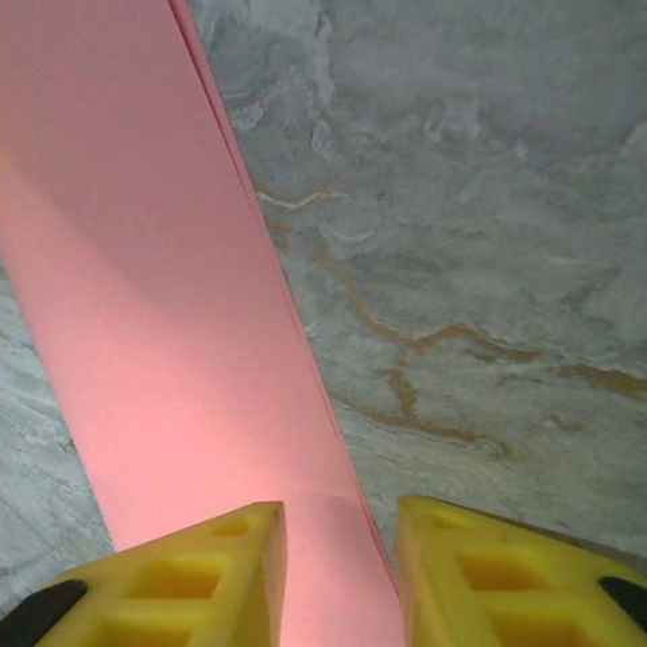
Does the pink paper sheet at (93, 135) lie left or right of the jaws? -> left
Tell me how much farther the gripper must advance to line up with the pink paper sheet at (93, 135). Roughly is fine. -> 2 in
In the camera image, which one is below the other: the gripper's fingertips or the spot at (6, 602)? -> the spot at (6, 602)
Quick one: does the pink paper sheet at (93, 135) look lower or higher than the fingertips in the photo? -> higher
